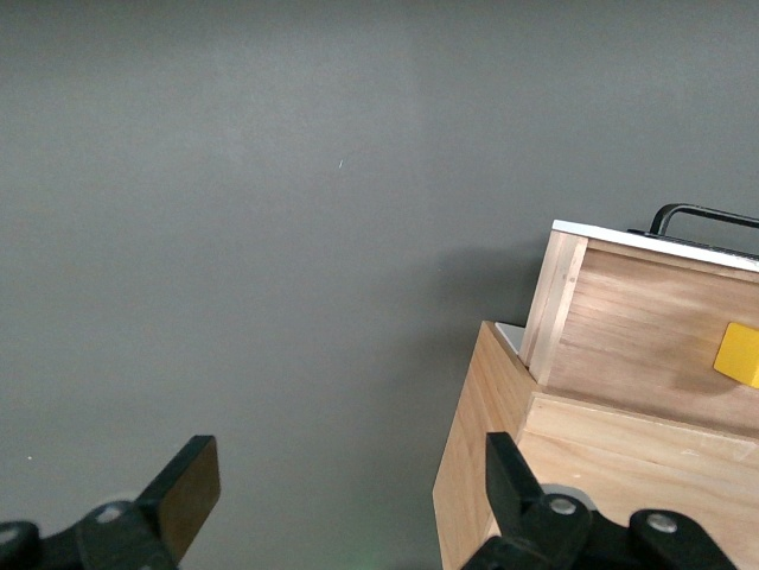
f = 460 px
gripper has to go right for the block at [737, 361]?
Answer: Yes.
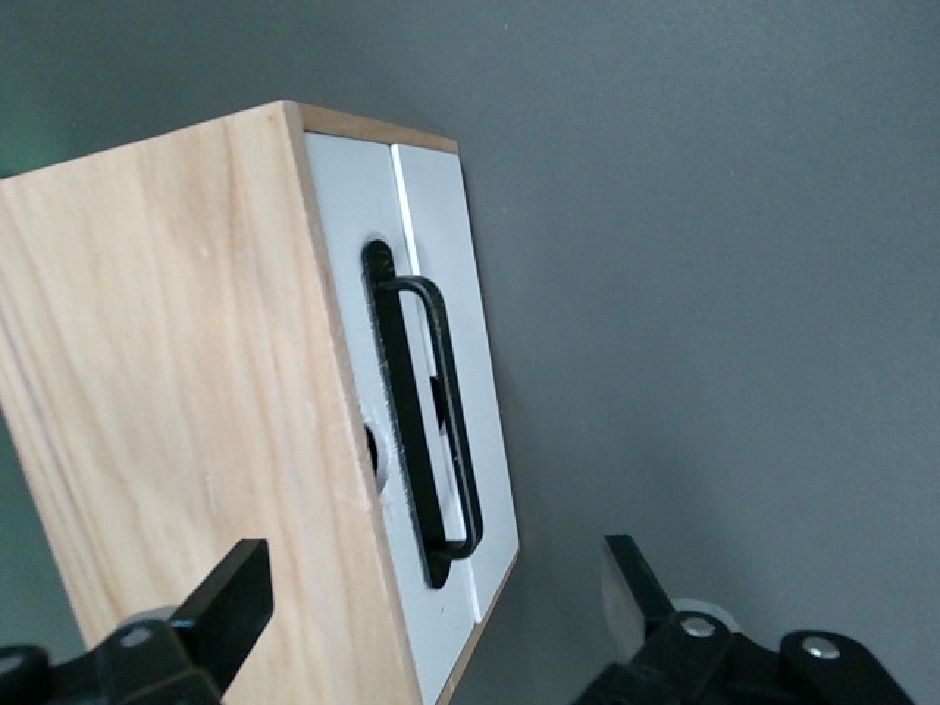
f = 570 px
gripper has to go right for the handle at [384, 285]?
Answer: No.
